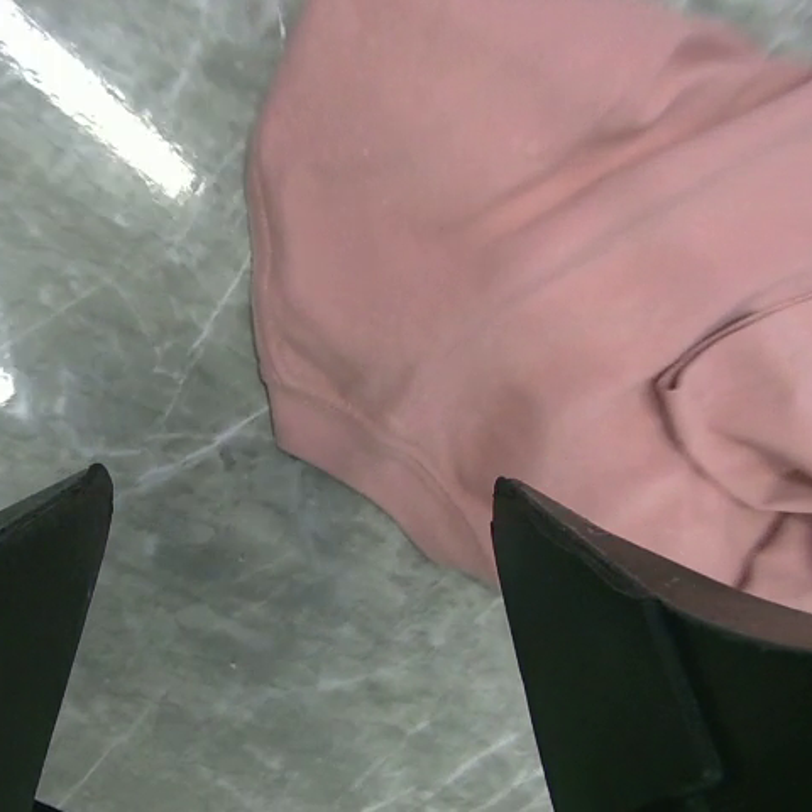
Operator: Tell me whether the jaws would still fall short of the pink cloth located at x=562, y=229 once pushed 51 millimeters along their axis. Write 1 for yes and 0 for no.
Robot: 1
Operator: Where is the pink cloth left-right relative to the gripper fingers, and how far?
Robot: Right by 89 millimeters.
